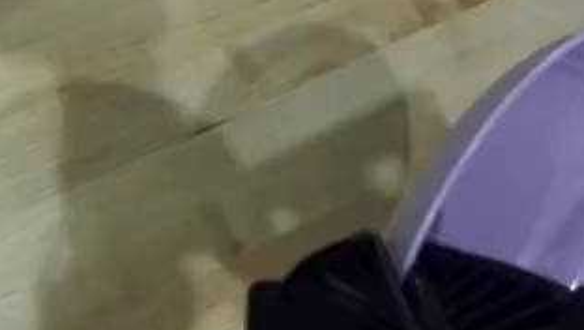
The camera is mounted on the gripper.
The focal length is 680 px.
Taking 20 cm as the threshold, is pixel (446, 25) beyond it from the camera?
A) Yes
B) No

A

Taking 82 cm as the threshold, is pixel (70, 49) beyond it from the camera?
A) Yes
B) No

B

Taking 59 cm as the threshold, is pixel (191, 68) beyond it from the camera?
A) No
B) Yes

A

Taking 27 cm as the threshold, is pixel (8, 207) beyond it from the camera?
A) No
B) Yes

B

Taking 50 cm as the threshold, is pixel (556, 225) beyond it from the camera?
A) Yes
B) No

B

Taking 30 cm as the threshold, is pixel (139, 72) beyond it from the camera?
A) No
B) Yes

B

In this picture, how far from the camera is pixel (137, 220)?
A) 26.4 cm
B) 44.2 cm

B

